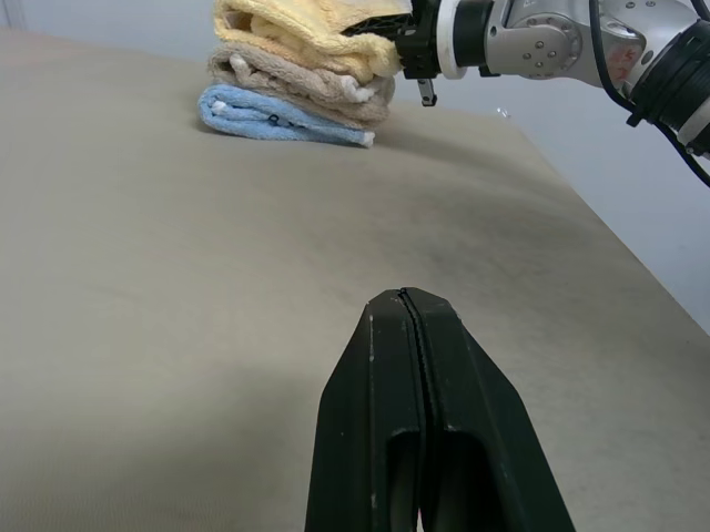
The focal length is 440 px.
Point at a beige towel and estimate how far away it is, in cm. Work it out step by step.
Position in the image: (324, 93)
Endpoints: (209, 64), (387, 106)
Apparent size = sqrt((387 - 209)**2 + (106 - 64)**2) = 183 px
Real size ~ 16.1 cm
Distance = focal length * real size / apparent size = 440 * 16.1 / 183 = 38.7 cm
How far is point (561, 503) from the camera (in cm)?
5.5
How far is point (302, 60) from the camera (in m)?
0.365
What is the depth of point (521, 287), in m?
0.256
